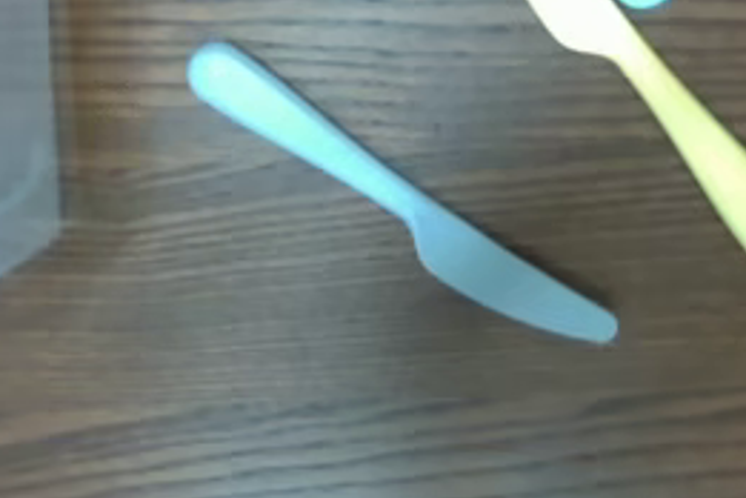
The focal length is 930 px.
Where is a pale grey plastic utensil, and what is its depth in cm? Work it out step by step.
Location: (238, 87)
Edges: (192, 59), (586, 339)
Apparent size = sqrt((586 - 192)^2 + (339 - 59)^2) = 483 px
True size: about 16.9 cm
Distance from the camera = focal length * true size / apparent size = 930 * 16.9 / 483 = 32.5 cm
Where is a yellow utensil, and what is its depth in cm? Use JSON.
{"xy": [575, 10], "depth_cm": 31.2}
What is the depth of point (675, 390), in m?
0.336
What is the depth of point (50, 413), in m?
0.351
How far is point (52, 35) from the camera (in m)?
0.329
